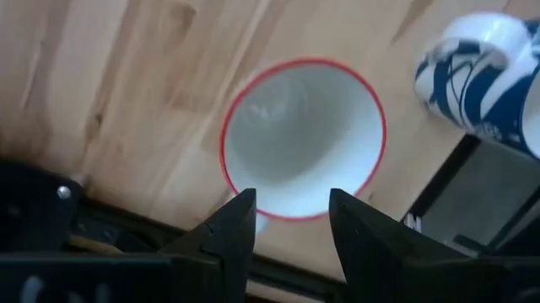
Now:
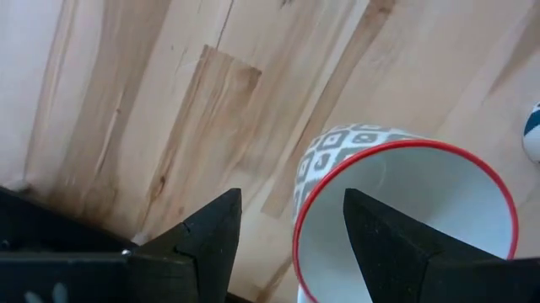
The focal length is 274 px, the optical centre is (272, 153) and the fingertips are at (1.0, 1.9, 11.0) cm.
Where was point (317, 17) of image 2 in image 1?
out of view
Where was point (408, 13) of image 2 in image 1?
out of view
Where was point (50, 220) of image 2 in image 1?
out of view
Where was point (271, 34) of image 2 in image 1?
out of view
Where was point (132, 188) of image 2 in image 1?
[66, 129]
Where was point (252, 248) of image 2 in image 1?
[193, 182]
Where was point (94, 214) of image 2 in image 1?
[23, 153]
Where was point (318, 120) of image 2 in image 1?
[250, 61]
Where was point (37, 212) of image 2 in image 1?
out of view
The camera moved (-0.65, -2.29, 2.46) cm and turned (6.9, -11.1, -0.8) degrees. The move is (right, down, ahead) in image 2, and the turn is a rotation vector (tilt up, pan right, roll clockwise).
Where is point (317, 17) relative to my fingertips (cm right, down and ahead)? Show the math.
Match in image 1: out of view, so can't triangulate
Depth: about 17.9 cm
Right of the camera = (x - centre x) * depth / focal length = (317 - 272) * 17.9 / 274 = 2.9 cm
Down from the camera = (y - centre y) * depth / focal length = (17 - 153) * 17.9 / 274 = -8.9 cm
Offset = (right, down, depth) - fingertips = (2.9, -8.9, 17.9) - (1.0, 1.9, 11.0) = (1.9, -10.8, 6.9) cm
Between the fingers? no
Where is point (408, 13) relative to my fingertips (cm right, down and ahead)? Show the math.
Match in image 1: out of view, so can't triangulate
Depth: about 17.6 cm
Right of the camera: about 8.9 cm
Down from the camera: about -9.1 cm
Offset = (right, down, depth) - fingertips = (8.9, -9.1, 17.6) - (1.0, 1.9, 11.0) = (7.9, -11.0, 6.6) cm
Between the fingers? no
